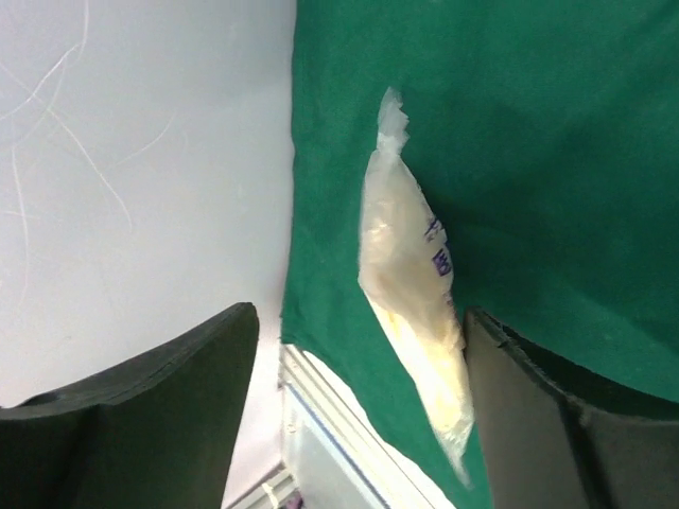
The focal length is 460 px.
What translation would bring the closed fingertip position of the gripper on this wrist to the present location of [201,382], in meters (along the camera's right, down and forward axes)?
(-0.036, 0.009, -0.047)

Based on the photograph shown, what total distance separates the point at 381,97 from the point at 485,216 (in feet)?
0.214

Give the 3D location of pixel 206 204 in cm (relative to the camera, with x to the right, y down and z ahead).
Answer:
(-6.9, -2.6, 24.6)

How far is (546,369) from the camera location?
3.36 inches

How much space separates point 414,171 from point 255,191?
0.360ft

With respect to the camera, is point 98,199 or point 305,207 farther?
point 305,207

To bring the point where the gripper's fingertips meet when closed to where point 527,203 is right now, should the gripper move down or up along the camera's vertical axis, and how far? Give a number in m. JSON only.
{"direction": "up", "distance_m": 0.036}

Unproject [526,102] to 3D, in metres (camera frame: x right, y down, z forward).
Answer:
(0.057, -0.047, 0.137)

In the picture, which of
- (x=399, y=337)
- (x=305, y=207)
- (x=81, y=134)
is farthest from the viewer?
(x=305, y=207)

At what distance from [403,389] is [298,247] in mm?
113

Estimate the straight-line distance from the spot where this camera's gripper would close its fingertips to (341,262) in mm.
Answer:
118

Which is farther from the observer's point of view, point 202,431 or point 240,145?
point 240,145

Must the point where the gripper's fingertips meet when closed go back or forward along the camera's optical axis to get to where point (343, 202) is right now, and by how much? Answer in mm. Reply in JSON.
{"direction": "forward", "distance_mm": 90}

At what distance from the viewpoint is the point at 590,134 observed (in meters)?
0.125

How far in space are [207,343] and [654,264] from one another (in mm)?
123

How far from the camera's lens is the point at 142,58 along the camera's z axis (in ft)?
0.591

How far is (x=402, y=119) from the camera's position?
176 millimetres

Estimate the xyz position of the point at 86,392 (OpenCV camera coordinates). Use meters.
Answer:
(-0.043, 0.023, 0.080)

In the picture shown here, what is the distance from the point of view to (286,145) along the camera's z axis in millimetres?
259

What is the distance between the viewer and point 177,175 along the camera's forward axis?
22.3cm

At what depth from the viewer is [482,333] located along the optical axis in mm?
114

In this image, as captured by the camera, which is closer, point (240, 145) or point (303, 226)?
point (240, 145)

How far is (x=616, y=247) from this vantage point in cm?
13.1

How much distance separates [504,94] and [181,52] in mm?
128

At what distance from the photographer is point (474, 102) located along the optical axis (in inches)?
5.96

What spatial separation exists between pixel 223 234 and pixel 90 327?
0.270ft

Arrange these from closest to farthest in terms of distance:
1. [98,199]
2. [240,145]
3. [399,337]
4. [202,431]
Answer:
[202,431] < [399,337] < [98,199] < [240,145]
